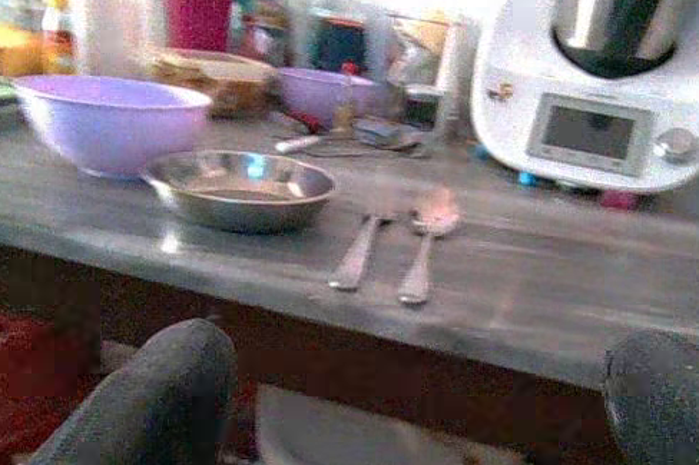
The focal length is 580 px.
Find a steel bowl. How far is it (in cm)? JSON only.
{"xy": [239, 186], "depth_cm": 47.5}
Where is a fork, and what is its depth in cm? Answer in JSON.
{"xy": [357, 251], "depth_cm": 41.4}
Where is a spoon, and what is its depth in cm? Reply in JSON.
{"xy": [417, 275], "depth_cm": 38.8}
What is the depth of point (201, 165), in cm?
46.8
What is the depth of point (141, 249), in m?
0.373
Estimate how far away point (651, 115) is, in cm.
65.4
